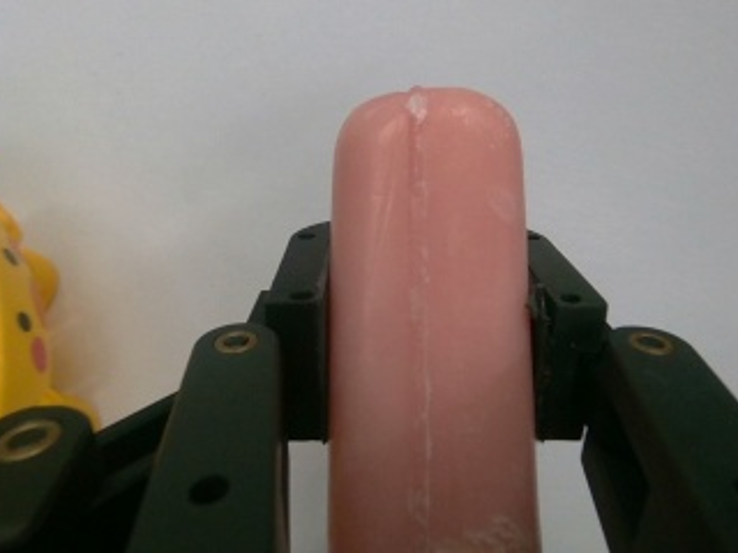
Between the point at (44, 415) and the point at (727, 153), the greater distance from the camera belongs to the point at (727, 153).
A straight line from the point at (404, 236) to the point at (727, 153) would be 21 cm long.
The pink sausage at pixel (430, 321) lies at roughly 8 cm from the camera.
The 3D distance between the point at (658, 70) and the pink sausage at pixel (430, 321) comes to 22 cm.
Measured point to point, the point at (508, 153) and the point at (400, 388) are 4 cm apart.
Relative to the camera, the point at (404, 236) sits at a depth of 8 cm.
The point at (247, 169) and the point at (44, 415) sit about 16 cm from each other.
